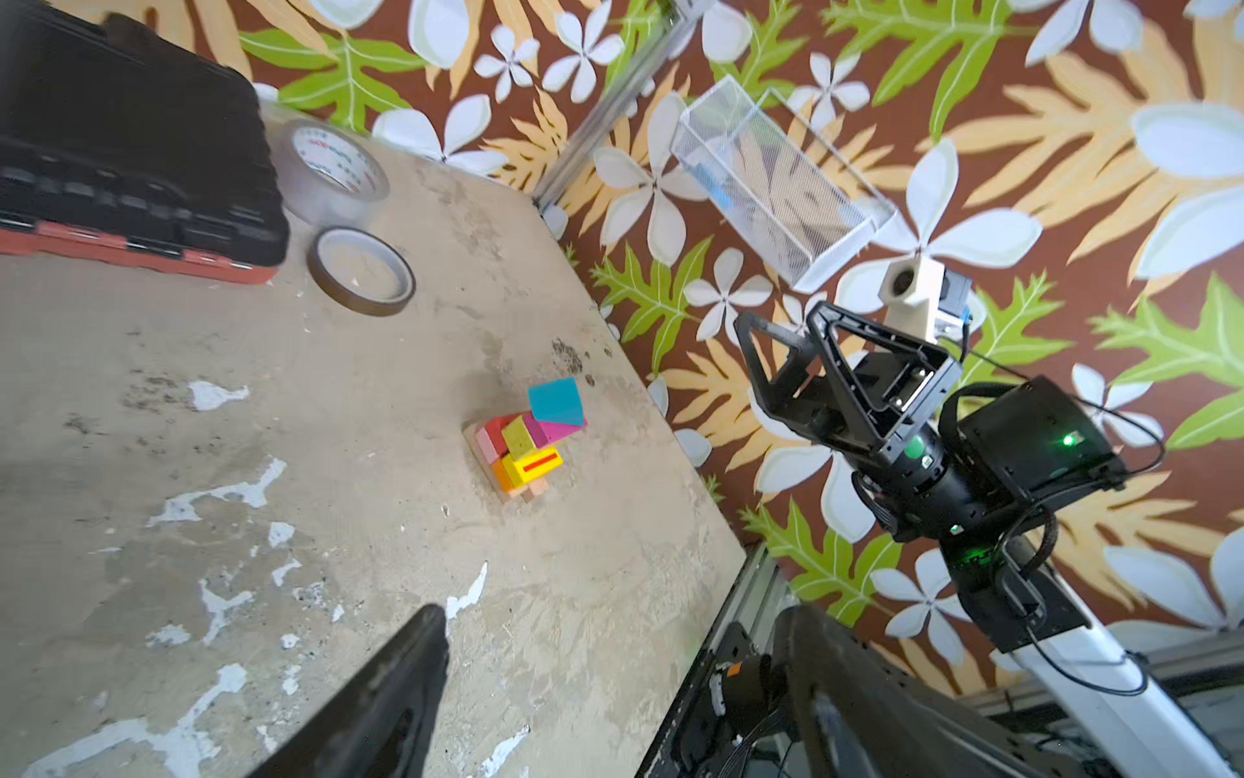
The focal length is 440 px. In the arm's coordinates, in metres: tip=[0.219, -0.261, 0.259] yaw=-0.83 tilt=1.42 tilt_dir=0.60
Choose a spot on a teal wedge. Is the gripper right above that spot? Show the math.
Teal wedge: at (556, 400)
Spot straight below the gripper: below the image
Error right in the image ≈ 0.062 m
Error up in the image ≈ 0.243 m
Image right, in the arm's axes = (cos(yaw), sin(yaw)) = (cos(-0.83), sin(-0.83)) = (0.675, -0.738)
Image up, in the arm's axes = (-sin(yaw), cos(yaw)) = (0.738, 0.675)
Move = error right * image right + error up * image up = 0.062 * (0.675, -0.738) + 0.243 * (0.738, 0.675) = (0.221, 0.118) m
New position = tip + move = (0.219, -0.261) + (0.221, 0.118) = (0.440, -0.143) m
Length of the move = sqrt(0.221^2 + 0.118^2) = 0.251 m
Lined up (within 0.02 m)? 0.251 >= 0.02, so no
